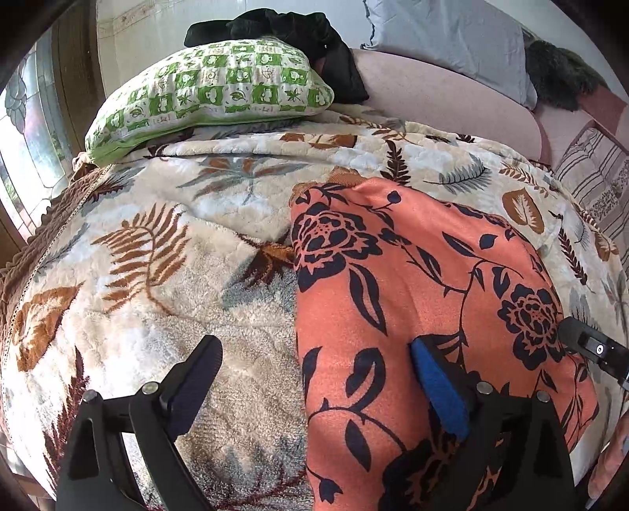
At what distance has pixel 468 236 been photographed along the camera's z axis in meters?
0.17

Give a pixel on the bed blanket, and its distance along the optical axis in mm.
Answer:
(157, 275), 181 mm

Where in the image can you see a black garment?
(274,28)

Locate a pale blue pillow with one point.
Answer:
(444, 35)

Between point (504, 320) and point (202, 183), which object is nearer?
point (504, 320)

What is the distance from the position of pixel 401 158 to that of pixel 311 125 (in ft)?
0.64

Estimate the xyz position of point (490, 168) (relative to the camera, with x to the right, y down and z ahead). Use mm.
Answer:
(391, -227, 394)

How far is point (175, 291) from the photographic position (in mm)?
170

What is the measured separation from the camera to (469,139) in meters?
0.46

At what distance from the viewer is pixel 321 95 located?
352 mm

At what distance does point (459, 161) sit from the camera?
368 mm

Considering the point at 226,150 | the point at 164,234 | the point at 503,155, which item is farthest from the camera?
the point at 503,155

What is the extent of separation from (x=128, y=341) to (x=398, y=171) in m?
0.38

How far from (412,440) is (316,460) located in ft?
0.13

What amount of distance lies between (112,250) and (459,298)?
1.079ft

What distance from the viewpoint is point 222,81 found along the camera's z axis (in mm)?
293

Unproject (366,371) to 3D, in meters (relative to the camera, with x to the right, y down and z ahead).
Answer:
(0.021, 0.039, 0.087)

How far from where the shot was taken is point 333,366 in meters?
0.09

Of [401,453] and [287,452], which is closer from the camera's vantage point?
[401,453]

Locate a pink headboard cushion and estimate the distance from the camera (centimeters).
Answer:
(451, 102), 41.9 centimeters

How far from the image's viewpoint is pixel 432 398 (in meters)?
0.08
